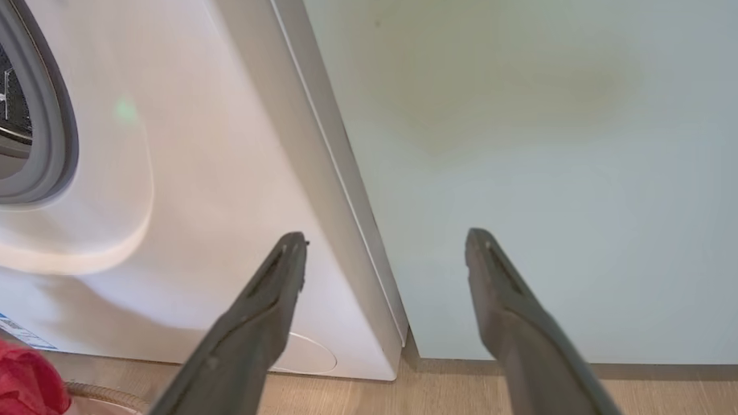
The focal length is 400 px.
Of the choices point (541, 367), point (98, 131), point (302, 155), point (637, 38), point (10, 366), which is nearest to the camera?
point (541, 367)

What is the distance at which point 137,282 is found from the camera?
39.4 centimetres

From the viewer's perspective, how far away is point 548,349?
7.1 cm

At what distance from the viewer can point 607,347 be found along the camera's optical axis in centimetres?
33.8

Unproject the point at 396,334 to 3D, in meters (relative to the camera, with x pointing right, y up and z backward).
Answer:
(0.030, -0.137, -0.432)

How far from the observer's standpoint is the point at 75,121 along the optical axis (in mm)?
280

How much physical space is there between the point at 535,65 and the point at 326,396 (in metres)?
0.45

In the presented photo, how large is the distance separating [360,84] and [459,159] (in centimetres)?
7.1

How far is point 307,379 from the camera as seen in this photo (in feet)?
1.67

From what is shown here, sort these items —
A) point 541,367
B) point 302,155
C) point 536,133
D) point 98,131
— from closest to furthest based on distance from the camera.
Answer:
point 541,367, point 536,133, point 302,155, point 98,131

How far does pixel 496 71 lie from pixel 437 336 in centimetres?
26.1

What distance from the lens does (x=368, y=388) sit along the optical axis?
48.1cm

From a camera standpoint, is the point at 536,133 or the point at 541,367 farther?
the point at 536,133

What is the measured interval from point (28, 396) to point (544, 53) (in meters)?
0.47

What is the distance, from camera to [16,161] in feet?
1.14

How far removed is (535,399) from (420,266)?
0.23 meters

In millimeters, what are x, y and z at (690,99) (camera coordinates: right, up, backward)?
(153, 51, -175)

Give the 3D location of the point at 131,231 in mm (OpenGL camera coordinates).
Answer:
(-208, -21, -349)

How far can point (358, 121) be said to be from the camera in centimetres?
21.6

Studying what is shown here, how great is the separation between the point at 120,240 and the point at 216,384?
363 mm

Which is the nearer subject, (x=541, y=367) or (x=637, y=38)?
(x=541, y=367)

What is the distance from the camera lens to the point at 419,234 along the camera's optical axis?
0.899ft
